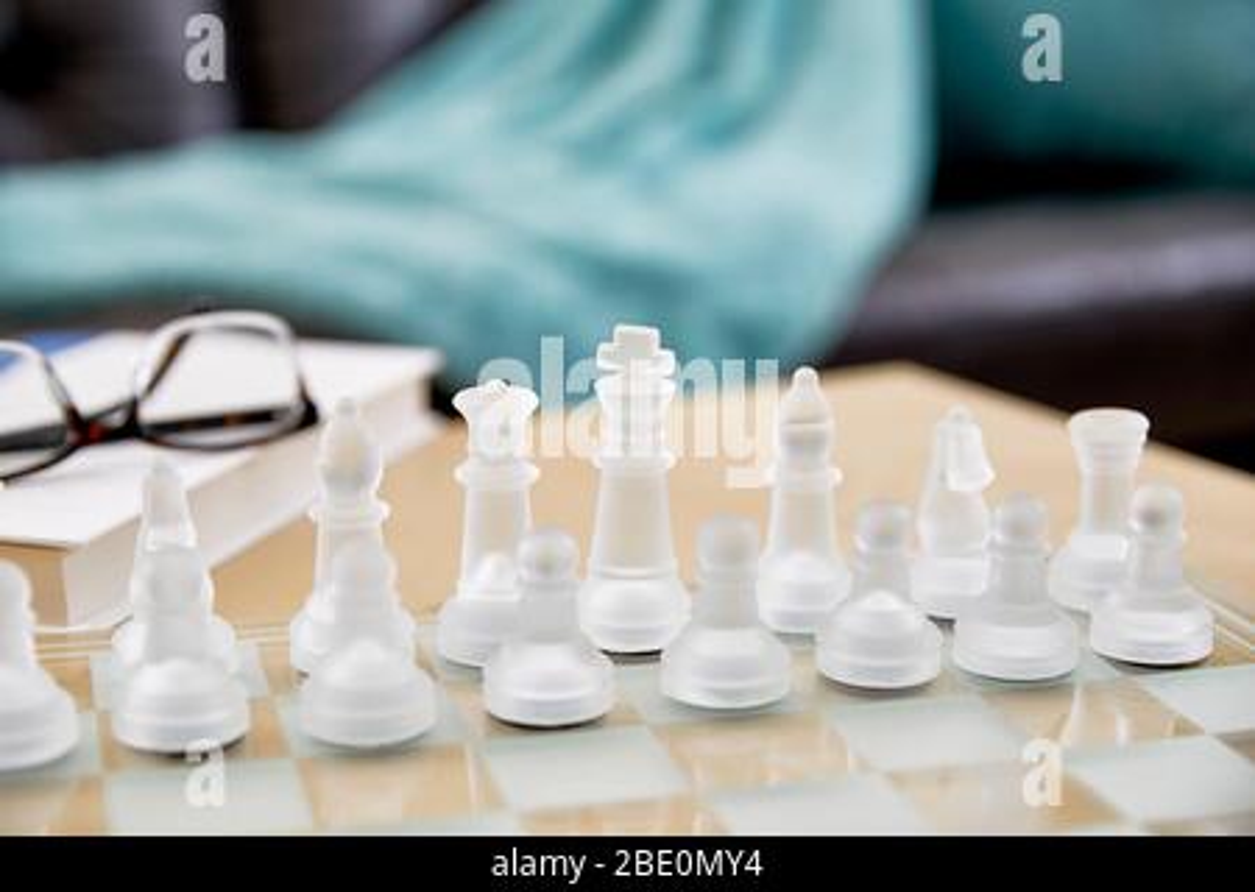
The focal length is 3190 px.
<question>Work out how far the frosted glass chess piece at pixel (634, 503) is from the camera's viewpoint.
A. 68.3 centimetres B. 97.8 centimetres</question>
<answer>A. 68.3 centimetres</answer>
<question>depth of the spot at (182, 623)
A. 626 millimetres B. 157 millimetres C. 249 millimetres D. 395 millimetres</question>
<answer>A. 626 millimetres</answer>
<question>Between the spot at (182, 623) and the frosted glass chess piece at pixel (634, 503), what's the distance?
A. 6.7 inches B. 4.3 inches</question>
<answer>B. 4.3 inches</answer>
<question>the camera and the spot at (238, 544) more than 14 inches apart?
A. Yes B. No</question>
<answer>A. Yes</answer>
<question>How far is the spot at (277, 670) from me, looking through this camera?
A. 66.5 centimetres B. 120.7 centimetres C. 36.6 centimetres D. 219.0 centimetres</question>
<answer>A. 66.5 centimetres</answer>
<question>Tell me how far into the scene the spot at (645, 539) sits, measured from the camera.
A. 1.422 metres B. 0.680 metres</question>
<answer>B. 0.680 metres</answer>
